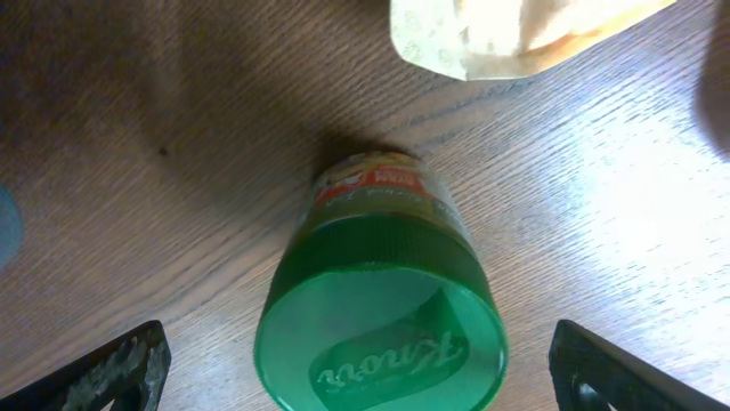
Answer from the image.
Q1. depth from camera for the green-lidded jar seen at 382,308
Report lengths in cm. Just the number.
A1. 8.7

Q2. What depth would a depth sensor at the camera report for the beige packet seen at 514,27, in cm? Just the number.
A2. 10.8

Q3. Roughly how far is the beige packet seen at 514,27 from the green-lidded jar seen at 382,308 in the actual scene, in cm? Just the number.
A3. 8.9

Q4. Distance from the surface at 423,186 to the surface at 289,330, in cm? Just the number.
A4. 6.0

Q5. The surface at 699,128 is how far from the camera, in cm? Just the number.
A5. 14.7

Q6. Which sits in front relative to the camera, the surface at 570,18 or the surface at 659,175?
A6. surface at 570,18

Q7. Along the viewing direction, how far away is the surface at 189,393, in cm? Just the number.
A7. 23.0

